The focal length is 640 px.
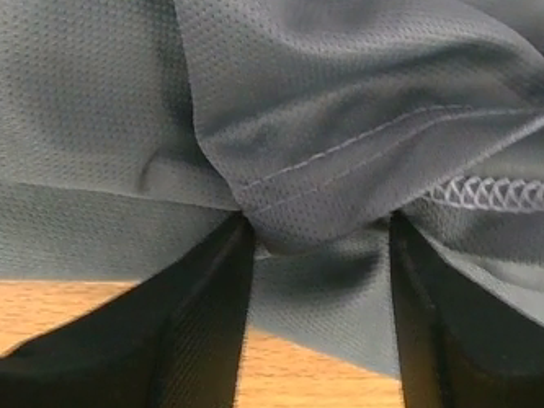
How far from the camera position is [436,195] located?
13.1 centimetres

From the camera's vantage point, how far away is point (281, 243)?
0.480 ft

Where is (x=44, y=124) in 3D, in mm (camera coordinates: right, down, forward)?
(-45, -16, 132)

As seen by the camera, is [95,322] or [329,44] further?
[329,44]

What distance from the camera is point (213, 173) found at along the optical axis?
0.478ft

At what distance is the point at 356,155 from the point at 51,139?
0.062 m

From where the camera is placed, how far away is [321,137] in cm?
13.5

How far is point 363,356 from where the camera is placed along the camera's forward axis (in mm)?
181

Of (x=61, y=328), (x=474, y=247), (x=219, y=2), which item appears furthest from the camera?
(x=474, y=247)

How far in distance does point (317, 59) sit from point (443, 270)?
0.048 m

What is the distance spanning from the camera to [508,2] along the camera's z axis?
0.144m

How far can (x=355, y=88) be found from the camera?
13.2 cm

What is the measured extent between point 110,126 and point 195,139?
0.018 meters

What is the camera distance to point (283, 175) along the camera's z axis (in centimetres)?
13.7

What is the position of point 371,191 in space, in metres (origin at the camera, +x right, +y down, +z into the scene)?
(0.021, -0.003, 0.132)

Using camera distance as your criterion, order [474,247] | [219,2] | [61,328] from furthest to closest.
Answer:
[474,247] → [219,2] → [61,328]

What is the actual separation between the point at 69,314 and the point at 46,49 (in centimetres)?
7.3

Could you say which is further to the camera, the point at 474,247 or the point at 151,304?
the point at 474,247

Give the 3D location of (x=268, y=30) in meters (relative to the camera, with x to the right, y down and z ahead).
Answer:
(-0.001, -0.033, 0.119)

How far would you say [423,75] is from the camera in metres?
0.132

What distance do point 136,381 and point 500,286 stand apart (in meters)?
0.135

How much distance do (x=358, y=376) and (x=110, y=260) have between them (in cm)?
8.0

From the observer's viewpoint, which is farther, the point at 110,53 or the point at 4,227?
the point at 4,227
